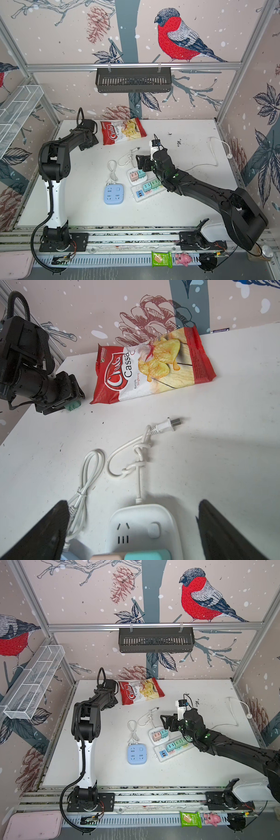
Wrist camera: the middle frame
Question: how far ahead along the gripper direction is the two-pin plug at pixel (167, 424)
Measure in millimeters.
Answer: 185 mm

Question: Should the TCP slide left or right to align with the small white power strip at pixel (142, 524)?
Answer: Right

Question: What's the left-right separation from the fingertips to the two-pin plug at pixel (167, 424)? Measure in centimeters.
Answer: Right by 6.4 cm

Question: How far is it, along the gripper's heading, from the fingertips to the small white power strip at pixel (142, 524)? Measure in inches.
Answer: 2.5 in

